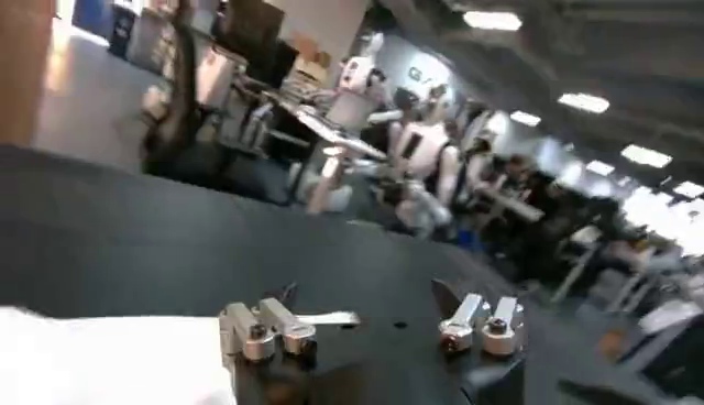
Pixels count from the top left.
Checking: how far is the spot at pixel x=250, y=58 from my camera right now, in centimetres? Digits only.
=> 217.8
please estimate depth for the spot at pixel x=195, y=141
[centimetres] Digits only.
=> 144.7
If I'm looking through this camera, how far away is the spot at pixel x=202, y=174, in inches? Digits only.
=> 58.6
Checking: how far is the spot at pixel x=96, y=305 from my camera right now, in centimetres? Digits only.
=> 27.7
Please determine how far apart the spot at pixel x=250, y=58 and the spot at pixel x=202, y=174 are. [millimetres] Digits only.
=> 1019
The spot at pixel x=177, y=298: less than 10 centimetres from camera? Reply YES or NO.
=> NO.
